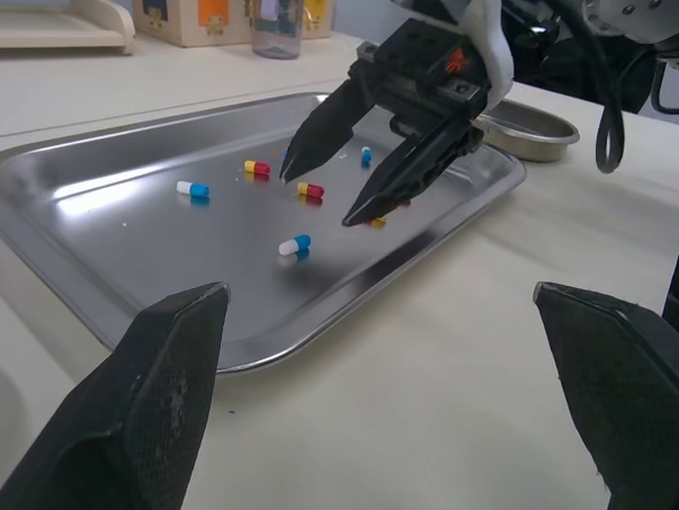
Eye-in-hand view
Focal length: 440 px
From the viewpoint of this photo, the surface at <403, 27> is 22cm away.
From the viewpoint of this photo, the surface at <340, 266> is 22cm away.
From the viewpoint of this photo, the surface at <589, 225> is 30cm away.
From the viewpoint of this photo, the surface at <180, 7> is 55cm away.
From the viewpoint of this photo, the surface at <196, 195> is 26cm away.
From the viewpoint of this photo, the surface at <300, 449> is 14cm away.
